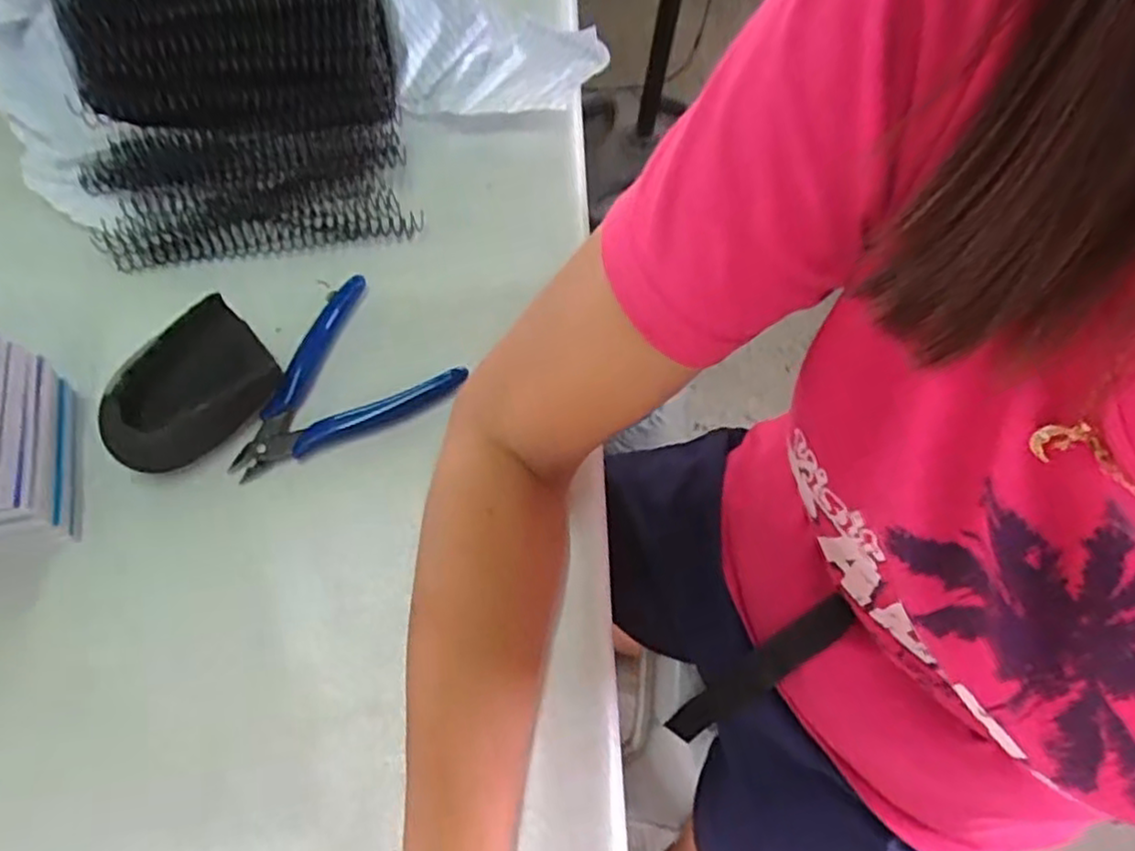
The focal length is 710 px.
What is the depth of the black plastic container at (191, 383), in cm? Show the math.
Edge pixels: (110, 454), (256, 334)
Physical size ≈ 9.8 cm
Size in pixels = √((256 − 110)² + (454 − 334)²) = 189 px
Depth = focal length × physical size / size in pixels = 710 × 9.8 / 189 = 36.8 cm
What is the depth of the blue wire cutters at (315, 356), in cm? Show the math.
Edge pixels: (229, 471), (468, 370)
Physical size ≈ 13.7 cm
Size in pixels = √((468 − 229)² + (471 − 370)²) = 259 px
Depth = focal length × physical size / size in pixels = 710 × 13.7 / 259 = 37.6 cm
